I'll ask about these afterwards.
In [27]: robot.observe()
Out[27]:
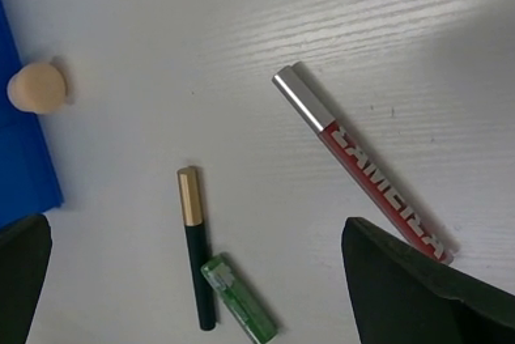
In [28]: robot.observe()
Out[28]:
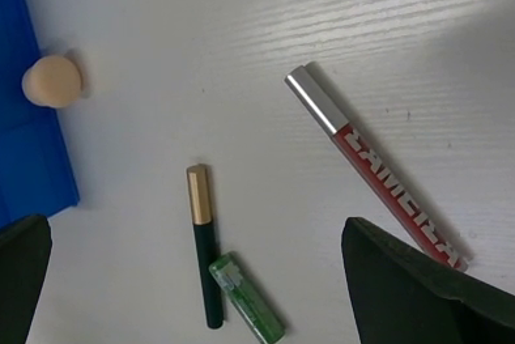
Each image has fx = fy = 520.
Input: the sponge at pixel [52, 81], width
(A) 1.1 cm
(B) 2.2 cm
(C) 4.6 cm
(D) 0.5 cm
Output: (C)
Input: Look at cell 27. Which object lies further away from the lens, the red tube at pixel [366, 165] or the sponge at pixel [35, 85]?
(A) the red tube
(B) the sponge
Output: (B)
